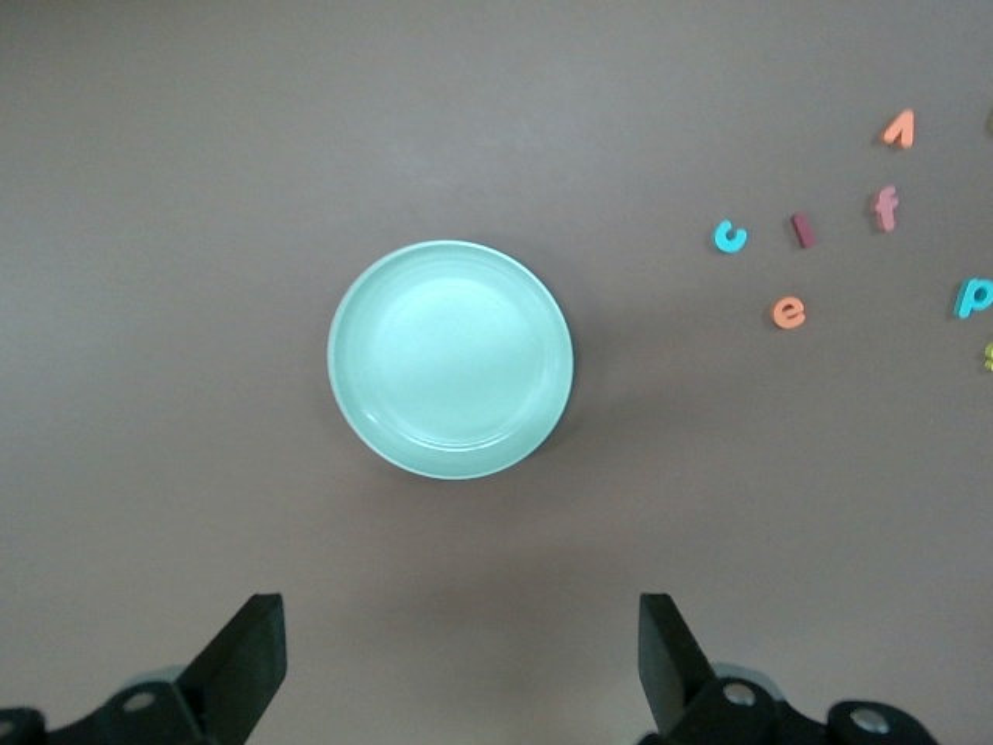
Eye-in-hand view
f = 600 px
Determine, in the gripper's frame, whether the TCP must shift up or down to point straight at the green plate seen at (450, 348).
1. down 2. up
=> 2. up
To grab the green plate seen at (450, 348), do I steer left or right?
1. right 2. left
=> 2. left
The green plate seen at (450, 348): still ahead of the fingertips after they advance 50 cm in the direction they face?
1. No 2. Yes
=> 1. No
